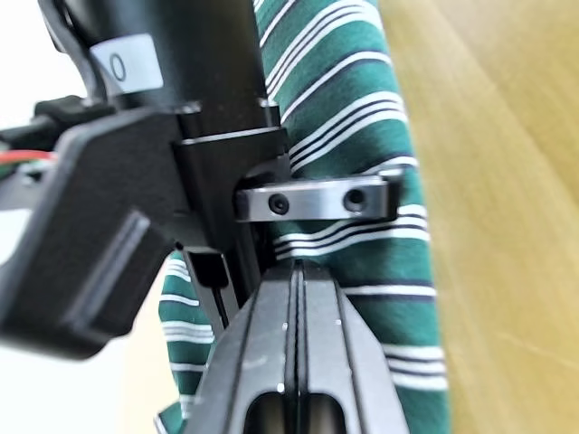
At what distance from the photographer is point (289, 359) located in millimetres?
61

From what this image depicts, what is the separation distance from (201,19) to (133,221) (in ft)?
0.204

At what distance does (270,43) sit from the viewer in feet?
0.457

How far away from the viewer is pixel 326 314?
0.070 m

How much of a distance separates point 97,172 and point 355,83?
9.0 centimetres

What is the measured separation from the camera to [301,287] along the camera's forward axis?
0.084 metres

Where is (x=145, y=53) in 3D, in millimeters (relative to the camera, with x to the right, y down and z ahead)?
(-43, -53, 80)

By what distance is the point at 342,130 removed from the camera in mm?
107

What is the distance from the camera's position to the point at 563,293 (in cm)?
9.1

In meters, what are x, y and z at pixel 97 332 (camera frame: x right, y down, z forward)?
(-0.046, 0.023, 0.064)

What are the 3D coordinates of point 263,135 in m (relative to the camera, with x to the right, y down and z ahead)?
(-0.011, -0.037, 0.100)

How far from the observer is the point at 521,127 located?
0.106 metres

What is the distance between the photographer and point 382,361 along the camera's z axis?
61mm

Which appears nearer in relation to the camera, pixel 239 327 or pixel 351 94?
pixel 239 327

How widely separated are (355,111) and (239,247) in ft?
0.220

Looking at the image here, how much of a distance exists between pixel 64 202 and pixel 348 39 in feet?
0.359

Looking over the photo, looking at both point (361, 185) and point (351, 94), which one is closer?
point (361, 185)

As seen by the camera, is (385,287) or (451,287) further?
(451,287)

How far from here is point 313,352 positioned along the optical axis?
0.198 ft

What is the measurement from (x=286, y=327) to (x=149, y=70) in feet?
0.275

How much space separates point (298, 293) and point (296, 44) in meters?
0.112
